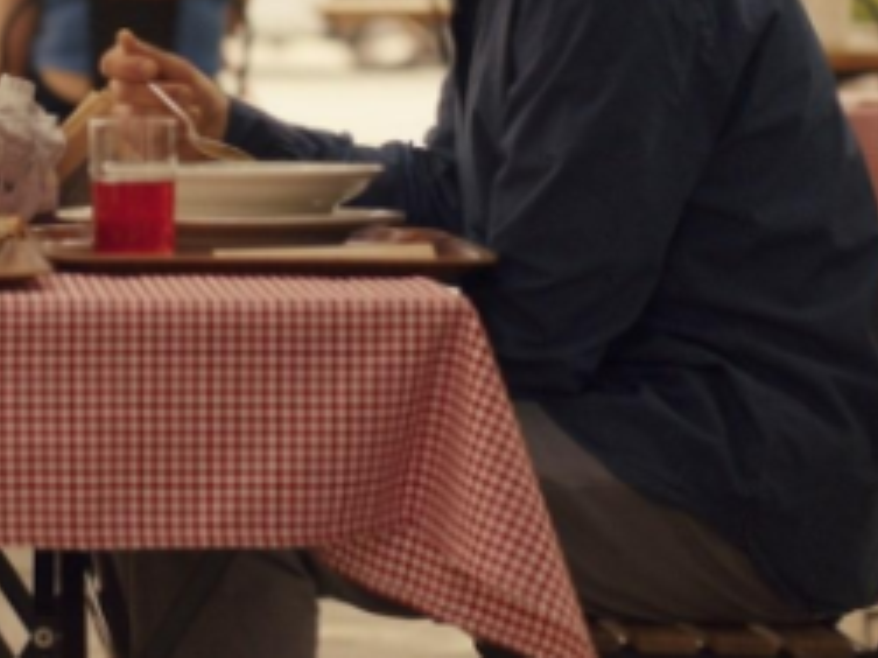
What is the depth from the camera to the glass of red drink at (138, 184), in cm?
389.6
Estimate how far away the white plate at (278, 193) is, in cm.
411.7
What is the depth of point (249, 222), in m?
4.066
